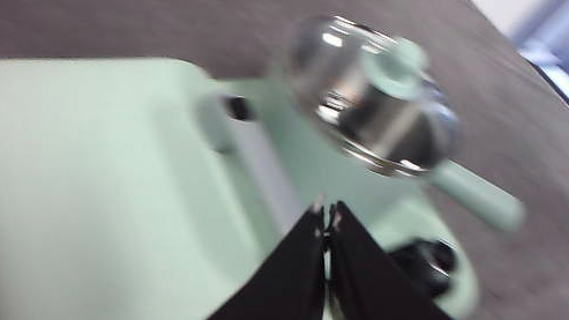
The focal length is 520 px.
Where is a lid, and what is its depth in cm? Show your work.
Position in the image: (358, 81)
Opposite edges: (296, 38), (452, 147)
Apparent size = √((452 − 296)² + (147 − 38)²) = 190 px
Physical size ≈ 14.9 cm
Distance from the camera = focal length × physical size / apparent size = 520 × 14.9 / 190 = 40.8 cm
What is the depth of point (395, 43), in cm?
38.2
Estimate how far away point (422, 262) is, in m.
0.41
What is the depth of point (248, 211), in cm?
32.9
